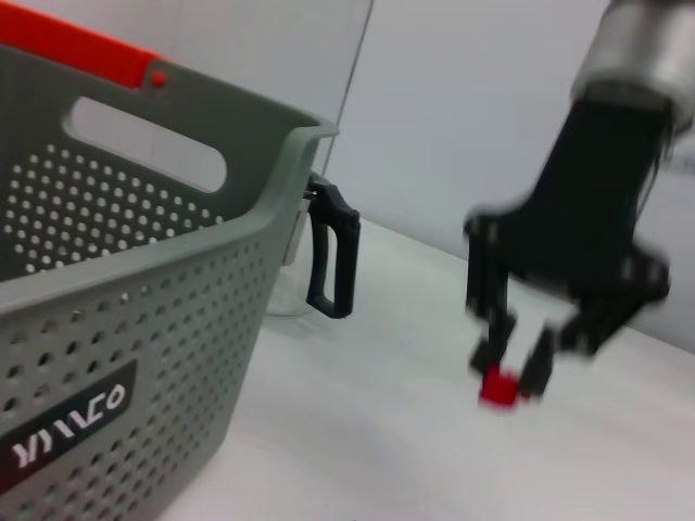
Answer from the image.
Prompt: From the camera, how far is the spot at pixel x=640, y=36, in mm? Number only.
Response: 324

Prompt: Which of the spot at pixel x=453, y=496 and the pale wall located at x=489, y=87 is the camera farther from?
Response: pale wall located at x=489, y=87

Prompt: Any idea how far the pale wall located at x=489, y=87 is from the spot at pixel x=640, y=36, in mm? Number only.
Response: 551

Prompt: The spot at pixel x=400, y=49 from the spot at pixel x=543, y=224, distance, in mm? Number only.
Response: 615

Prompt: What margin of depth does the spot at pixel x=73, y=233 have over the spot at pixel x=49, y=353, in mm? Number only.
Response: 231

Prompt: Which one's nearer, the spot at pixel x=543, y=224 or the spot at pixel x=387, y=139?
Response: spot at pixel x=543, y=224

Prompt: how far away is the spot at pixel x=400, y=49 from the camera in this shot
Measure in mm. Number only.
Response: 886

